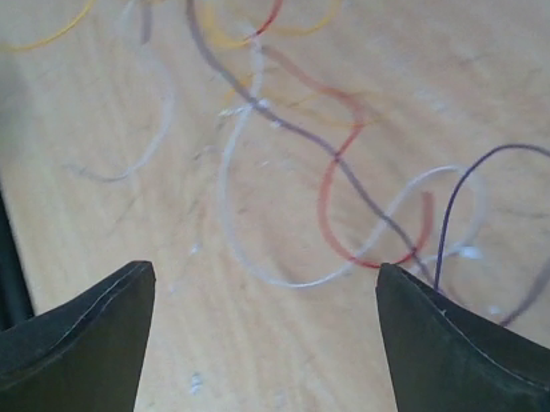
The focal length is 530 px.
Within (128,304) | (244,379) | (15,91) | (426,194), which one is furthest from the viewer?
(15,91)

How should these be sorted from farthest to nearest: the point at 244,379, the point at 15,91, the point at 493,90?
1. the point at 15,91
2. the point at 493,90
3. the point at 244,379

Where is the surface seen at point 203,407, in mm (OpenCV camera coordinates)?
(-40, 112, 289)

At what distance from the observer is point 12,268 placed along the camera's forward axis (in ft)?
1.243

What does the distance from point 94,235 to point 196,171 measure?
8.6cm

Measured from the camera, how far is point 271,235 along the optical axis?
333mm

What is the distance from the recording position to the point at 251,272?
0.323 metres

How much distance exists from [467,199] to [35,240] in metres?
0.303

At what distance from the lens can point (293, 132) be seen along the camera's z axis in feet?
1.215

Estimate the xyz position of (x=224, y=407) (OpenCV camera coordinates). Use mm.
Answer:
(-27, 110, 285)

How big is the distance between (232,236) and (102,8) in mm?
313

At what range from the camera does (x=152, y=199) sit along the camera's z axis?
1.230 feet

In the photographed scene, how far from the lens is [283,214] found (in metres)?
0.338

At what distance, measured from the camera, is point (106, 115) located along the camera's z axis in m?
0.436

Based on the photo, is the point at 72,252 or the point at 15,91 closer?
the point at 72,252

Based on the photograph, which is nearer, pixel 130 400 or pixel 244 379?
pixel 130 400

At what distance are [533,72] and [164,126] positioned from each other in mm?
265

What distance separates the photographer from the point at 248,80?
0.409 metres

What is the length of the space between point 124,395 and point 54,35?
1.592 feet

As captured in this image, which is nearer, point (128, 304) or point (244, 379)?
point (128, 304)

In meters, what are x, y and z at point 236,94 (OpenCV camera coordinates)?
(-0.029, -0.086, 0.405)

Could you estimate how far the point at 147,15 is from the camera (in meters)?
0.491

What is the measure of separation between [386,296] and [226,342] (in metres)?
0.179
